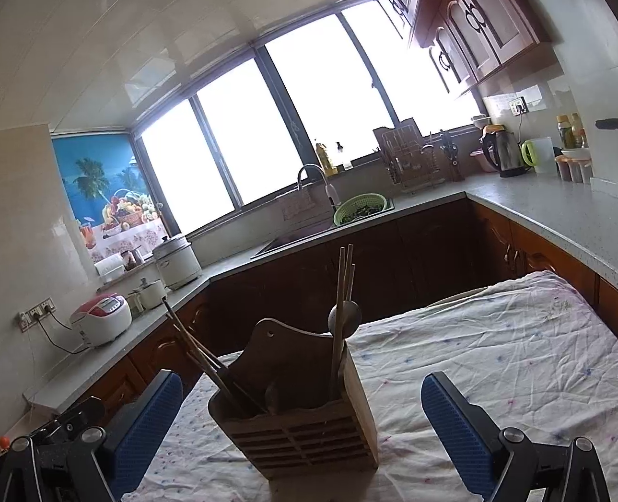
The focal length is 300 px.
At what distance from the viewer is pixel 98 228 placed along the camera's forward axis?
1.692 metres

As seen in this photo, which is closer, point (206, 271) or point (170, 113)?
point (206, 271)

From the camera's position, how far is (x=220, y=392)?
0.280m

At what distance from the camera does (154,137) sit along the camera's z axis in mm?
2284

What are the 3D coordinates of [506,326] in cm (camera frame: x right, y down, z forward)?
(31.0, 10.6, 37.5)

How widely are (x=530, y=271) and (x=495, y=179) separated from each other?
690 millimetres

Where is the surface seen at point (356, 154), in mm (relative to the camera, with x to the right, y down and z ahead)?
(329, -679, 1967)

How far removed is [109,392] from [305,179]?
5.482 feet

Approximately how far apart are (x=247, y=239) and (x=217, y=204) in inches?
18.31

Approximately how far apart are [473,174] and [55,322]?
8.133 feet

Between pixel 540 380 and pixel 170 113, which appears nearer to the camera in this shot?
pixel 540 380

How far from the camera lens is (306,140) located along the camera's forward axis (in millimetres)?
2026

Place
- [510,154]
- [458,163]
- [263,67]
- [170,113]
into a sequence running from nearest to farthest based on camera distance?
[510,154]
[458,163]
[263,67]
[170,113]

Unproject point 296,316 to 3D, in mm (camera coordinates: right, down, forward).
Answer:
(-67, 356, 1576)

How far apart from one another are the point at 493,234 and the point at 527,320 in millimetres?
721

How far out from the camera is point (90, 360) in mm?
965

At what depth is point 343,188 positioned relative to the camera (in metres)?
1.845

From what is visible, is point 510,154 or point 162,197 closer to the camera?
point 510,154

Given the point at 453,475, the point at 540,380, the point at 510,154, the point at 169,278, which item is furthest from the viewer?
the point at 169,278

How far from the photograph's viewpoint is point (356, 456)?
0.252m

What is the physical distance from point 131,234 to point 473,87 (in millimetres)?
2432

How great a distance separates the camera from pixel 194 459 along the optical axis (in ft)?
1.141

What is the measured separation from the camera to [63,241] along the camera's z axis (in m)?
1.299
